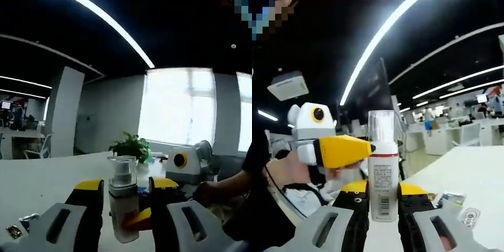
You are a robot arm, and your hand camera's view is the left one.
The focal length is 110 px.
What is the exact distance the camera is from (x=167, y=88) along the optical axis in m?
2.448

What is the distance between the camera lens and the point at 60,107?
8.347 ft

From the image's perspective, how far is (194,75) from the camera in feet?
6.831

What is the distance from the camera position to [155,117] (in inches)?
101.47

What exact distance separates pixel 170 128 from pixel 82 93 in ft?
10.958

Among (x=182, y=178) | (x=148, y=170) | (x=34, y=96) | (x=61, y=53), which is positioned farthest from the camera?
(x=34, y=96)

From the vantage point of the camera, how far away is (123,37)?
4.562 ft

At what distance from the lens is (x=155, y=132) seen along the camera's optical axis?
100.26 inches

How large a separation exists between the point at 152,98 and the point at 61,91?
7.685ft

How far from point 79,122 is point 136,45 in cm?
318.7

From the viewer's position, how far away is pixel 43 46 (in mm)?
1516

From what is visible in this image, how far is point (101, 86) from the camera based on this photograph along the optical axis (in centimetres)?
348.9

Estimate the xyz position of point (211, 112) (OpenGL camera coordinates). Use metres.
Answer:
(1.827, 0.283, -1.875)

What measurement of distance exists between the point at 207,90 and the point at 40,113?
707.8 cm

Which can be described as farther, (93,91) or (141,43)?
(93,91)

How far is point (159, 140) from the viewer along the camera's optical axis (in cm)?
248.7

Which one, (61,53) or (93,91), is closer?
(61,53)

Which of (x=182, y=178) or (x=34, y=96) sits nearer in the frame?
(x=182, y=178)

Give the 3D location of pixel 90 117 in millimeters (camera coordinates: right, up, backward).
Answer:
(-1151, 280, -3563)

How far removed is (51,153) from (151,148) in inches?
99.83

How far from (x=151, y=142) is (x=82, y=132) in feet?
7.873

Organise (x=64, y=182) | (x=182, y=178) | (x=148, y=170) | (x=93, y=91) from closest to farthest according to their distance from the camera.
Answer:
(x=182, y=178) < (x=64, y=182) < (x=148, y=170) < (x=93, y=91)

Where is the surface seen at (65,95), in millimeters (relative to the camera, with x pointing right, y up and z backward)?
(-1608, 820, -2598)
